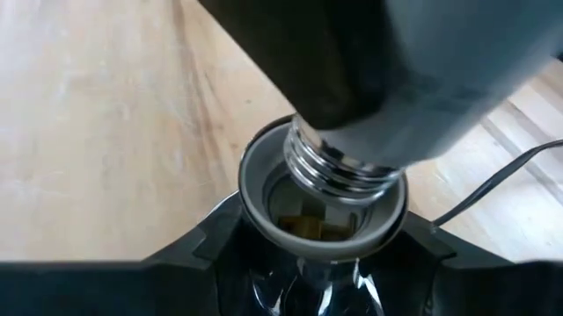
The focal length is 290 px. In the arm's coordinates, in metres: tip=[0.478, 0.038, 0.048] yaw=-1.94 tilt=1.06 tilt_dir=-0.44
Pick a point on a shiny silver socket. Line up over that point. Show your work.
Shiny silver socket: at (350, 181)
Spot straight below the gripper: (290, 255)
Error right in the image ≈ -0.001 m
Error up in the image ≈ -0.019 m (as if seen from straight overhead; perspective puts the point's pixel above the landing spot)
Image right, in the arm's axes = (cos(yaw), sin(yaw)) = (cos(-1.94), sin(-1.94)) = (-0.361, -0.933)
Image up, in the arm's axes = (-sin(yaw), cos(yaw)) = (0.933, -0.361)
Move = error right * image right + error up * image up = -0.001 * (-0.361, -0.933) + (-0.019) * (0.933, -0.361) = (-0.017, 0.008) m
New position = tip + move = (0.478, 0.038) + (-0.017, 0.008) = (0.461, 0.046) m
Length of the move = sqrt((-0.017)^2 + 0.008^2) = 0.019 m
Lined up before moving (within 0.02 m)? 0.019 < 0.02, so yes
